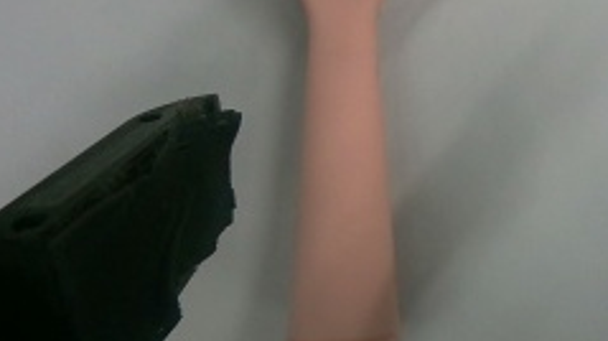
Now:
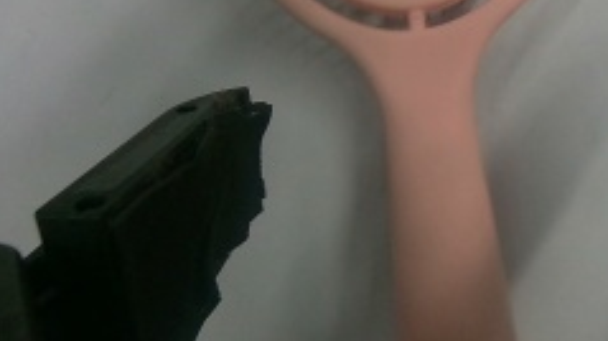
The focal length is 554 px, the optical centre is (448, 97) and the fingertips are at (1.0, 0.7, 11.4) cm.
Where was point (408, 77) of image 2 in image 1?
[330, 0]
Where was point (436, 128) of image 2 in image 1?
[345, 36]
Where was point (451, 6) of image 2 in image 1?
out of view
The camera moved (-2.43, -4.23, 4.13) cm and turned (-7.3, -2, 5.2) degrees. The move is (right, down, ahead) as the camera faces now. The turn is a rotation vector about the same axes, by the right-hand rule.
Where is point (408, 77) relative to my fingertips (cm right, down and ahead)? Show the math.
In image 1: (330, 0)
Lens distortion: small
Without the rotation = (330, 0) rotated by (7.3, 2, -5.2) degrees = (335, -63)
Shift in y = -63 - 77 = -140 px
Pixels from centre = -63 - 97 = -160 px
Depth = (focal length · move down - pixels from centre · move ahead) / shift = (554 · (-4.23) - (-160) · 4.13) / (-140) = (-2343.42 - (-660.8)) / (-140) = -1682.62 / (-140) = 12.0 cm
Right of the camera = (x - centre x) · depth / focal length = (408 - 448) · 12.0 / 554 = -0.9 cm
Down from the camera = (y - centre y) · depth / focal length = (77 - 97) · 12.0 / 554 = -0.4 cm
Offset = (right, down, depth) - fingertips = (-0.9, -0.4, 12.0) - (1.0, 0.7, 11.4) = (-1.9, -1.1, 0.6) cm
Between the fingers? maybe
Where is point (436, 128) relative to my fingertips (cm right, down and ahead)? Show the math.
In image 1: (345, 36)
Lens distortion: small
Without the rotation = (345, 36) rotated by (7.3, 2, -5.2) degrees = (354, -27)
Shift in y = -27 - 128 = -155 px
Pixels from centre = -27 - 97 = -124 px
Depth = (focal length · move down - pixels from centre · move ahead) / shift = (554 · (-4.23) - (-124) · 4.13) / (-155) = (-2343.42 - (-512.12)) / (-155) = -1831.3 / (-155) = 11.8 cm
Right of the camera = (x - centre x) · depth / focal length = (436 - 448) · 11.8 / 554 = -0.3 cm
Down from the camera = (y - centre y) · depth / focal length = (128 - 97) · 11.8 / 554 = 0.7 cm
Offset = (right, down, depth) - fingertips = (-0.3, 0.7, 11.8) - (1.0, 0.7, 11.4) = (-1.3, 0.0, 0.4) cm
Between the fingers? yes
